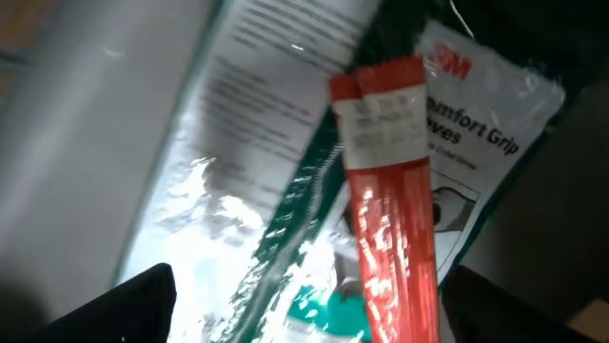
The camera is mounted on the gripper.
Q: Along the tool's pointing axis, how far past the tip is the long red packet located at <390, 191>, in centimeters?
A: 2.5 centimeters.
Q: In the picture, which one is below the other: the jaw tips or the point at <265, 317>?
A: The point at <265, 317>.
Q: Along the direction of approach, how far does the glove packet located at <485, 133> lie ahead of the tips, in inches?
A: 1.6 inches.
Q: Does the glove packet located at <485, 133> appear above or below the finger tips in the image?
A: Above.
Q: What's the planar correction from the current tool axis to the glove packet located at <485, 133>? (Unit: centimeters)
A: Right 6.9 centimeters; up 3.4 centimeters.
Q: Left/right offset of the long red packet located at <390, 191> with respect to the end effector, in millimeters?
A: Right 31 millimeters.
